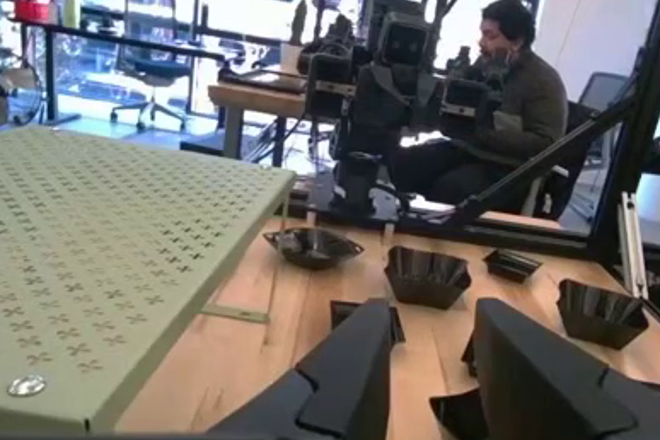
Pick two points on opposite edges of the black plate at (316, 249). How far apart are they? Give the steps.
Physical size: about 9.4 cm
Edge pixels: (277, 248), (362, 248)
Apparent size = 362 - 277 = 85 px
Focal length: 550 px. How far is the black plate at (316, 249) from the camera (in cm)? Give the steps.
Depth = focal length * physical size / apparent size = 550 * 9.4 / 85 = 60.8 cm
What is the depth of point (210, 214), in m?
0.322
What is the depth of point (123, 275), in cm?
23.2
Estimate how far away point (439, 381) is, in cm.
44.3
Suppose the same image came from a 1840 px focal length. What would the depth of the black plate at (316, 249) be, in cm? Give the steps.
Depth = focal length * physical size / apparent size = 1840 * 9.4 / 85 = 203.5 cm
